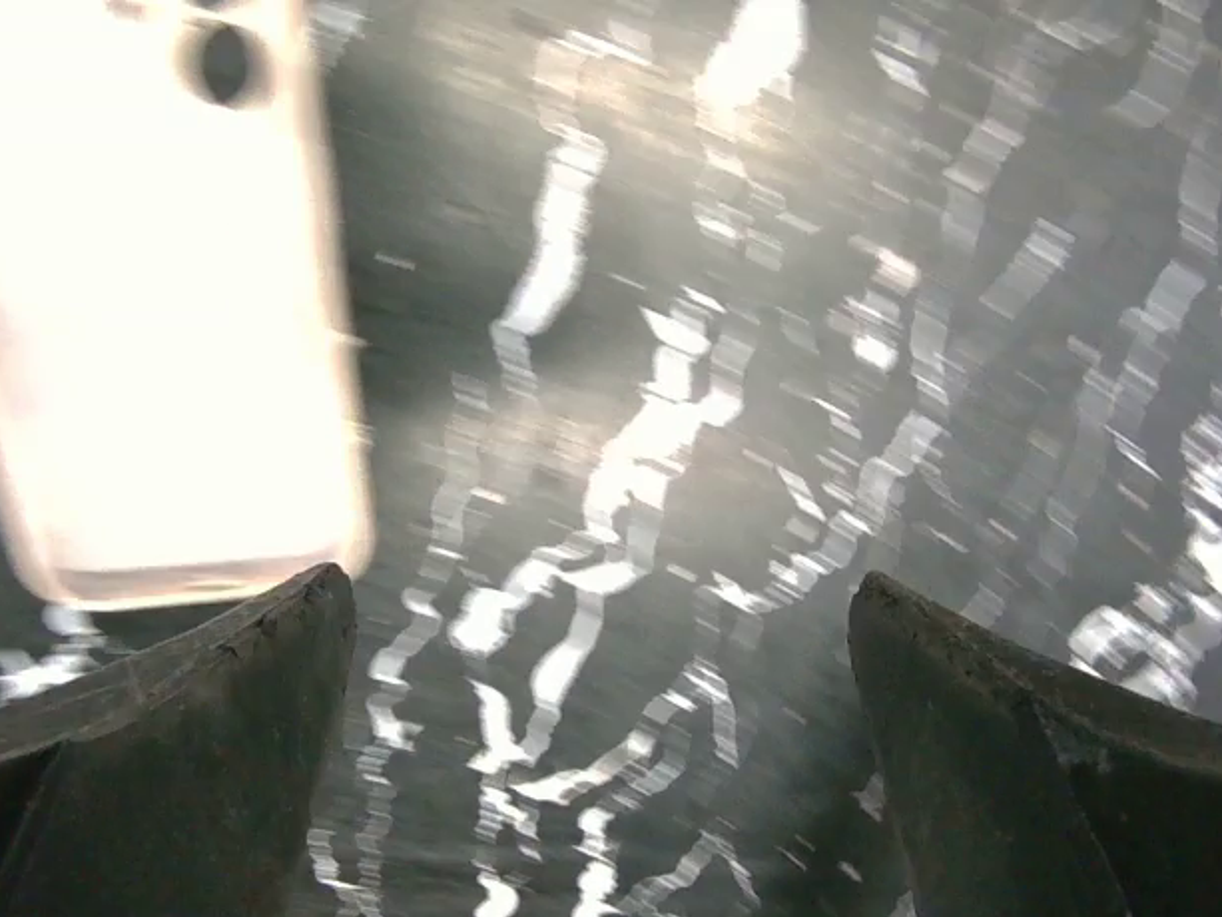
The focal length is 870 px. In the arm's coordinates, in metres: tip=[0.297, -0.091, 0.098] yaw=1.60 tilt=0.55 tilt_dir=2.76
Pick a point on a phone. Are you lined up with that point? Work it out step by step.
Phone: pixel (96, 128)
Spot straight below the gripper: (526, 442)
Gap right in the picture ≈ -0.087 m
Gap up in the picture ≈ 0.076 m
Picture right, in the arm's axes = (cos(yaw), sin(yaw)) = (cos(1.60), sin(1.60)) = (-0.029, 1.000)
Picture up, in the arm's axes = (-sin(yaw), cos(yaw)) = (-1.000, -0.029)
Move = gap right × picture right + gap up × picture up = -0.087 × (-0.029, 1.000) + 0.076 × (-1.000, -0.029) = (-0.073, -0.089) m
New position = tip + move = (0.297, -0.091) + (-0.073, -0.089) = (0.224, -0.180) m
Length of the move = √((-0.073)² + (-0.089)²) = 0.115 m
Lined up (within 0.02 m)? 0.115 ≥ 0.02, so no
